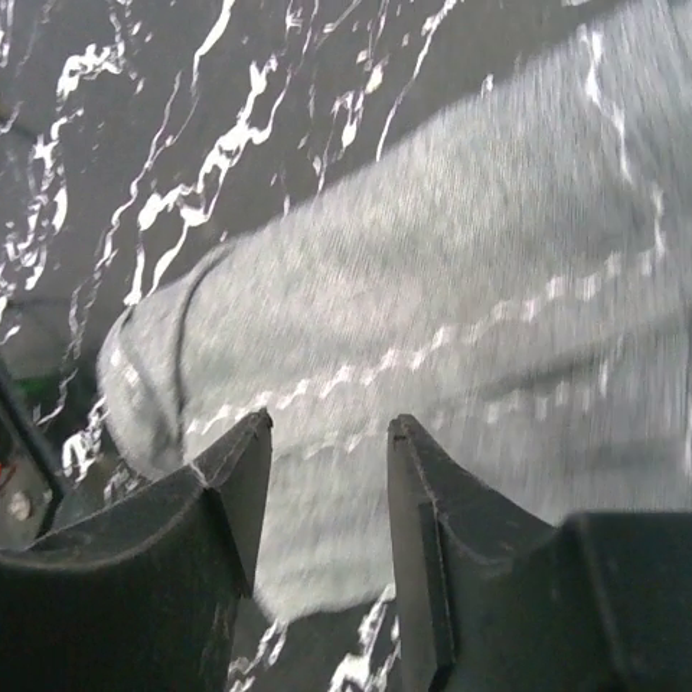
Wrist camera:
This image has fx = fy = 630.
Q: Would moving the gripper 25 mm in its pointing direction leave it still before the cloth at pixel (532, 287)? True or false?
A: true
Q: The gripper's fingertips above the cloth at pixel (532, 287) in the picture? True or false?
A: false
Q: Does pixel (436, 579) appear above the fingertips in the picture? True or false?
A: false
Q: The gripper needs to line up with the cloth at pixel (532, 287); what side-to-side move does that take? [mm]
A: 64 to the right
